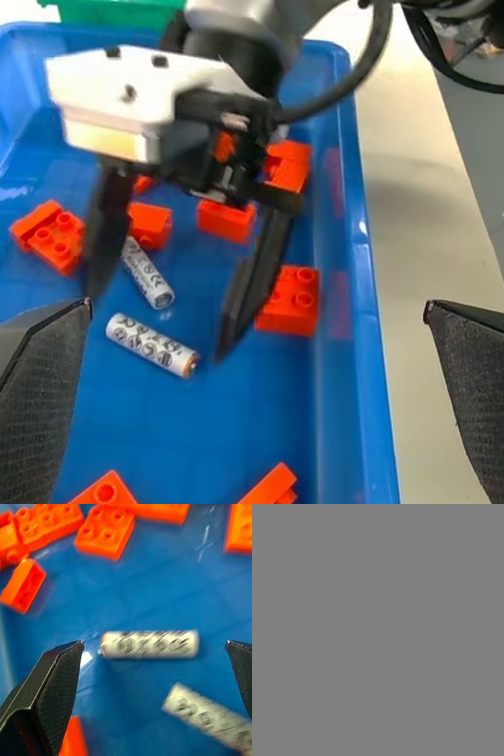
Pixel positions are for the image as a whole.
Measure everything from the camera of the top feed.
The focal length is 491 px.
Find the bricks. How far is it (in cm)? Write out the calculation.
Pixel: (289, 299)
Edge pixels: (284, 334), (294, 265)
Apparent size = sqrt((294 - 284)^2 + (334 - 265)^2) = 70 px
Physical size: about 3.5 cm
Depth = focal length * physical size / apparent size = 491 * 3.5 / 70 = 24.6 cm
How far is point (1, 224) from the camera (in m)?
0.29
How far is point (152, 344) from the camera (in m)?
0.23
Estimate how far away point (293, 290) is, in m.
0.24
